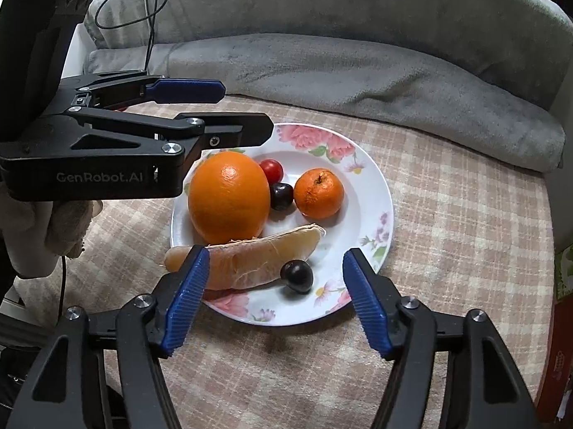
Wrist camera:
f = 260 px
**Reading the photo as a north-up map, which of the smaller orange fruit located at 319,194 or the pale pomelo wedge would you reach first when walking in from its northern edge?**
the smaller orange fruit

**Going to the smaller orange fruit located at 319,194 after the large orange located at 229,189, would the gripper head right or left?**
right

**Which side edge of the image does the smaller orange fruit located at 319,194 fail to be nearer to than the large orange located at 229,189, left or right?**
left

